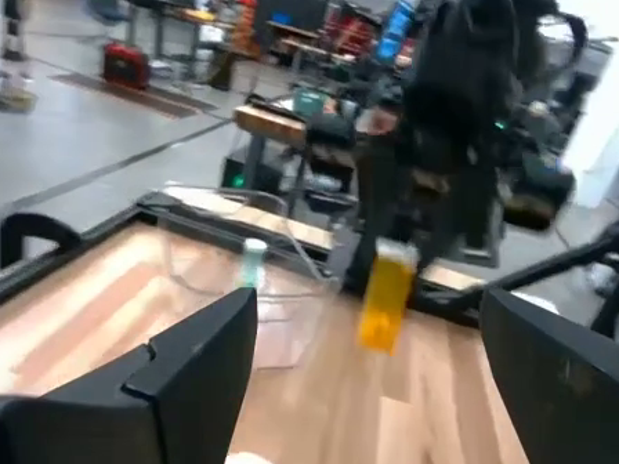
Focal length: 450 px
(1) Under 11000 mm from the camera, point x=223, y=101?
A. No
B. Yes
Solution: B. Yes
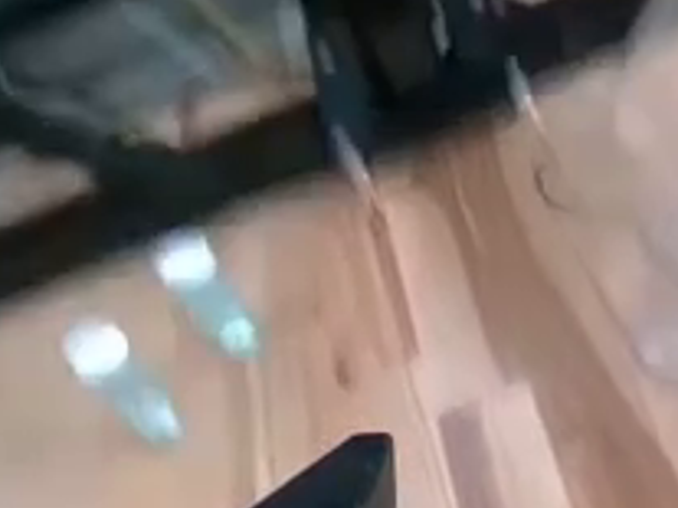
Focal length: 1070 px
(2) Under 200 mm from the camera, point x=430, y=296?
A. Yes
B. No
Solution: B. No
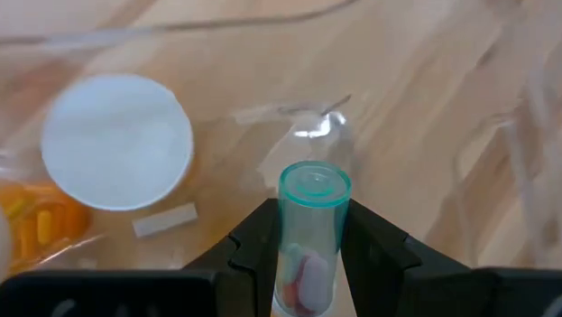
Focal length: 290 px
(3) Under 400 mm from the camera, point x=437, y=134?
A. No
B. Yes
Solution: B. Yes
